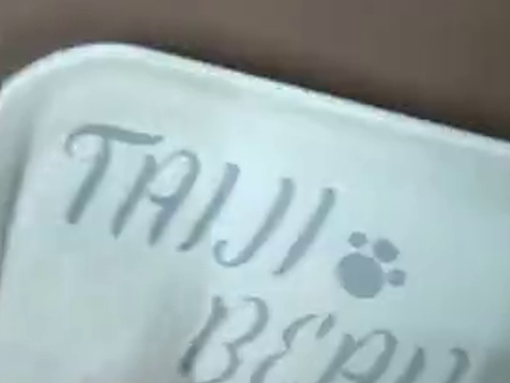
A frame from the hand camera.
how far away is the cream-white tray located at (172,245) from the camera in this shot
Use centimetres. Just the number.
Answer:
17.0
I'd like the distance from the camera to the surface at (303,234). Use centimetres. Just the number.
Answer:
17.2
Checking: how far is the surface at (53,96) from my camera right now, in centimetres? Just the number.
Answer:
16.3
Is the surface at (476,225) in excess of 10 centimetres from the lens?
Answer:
Yes
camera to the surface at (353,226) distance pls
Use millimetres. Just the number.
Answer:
173
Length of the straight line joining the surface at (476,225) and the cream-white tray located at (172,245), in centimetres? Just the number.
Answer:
7.1
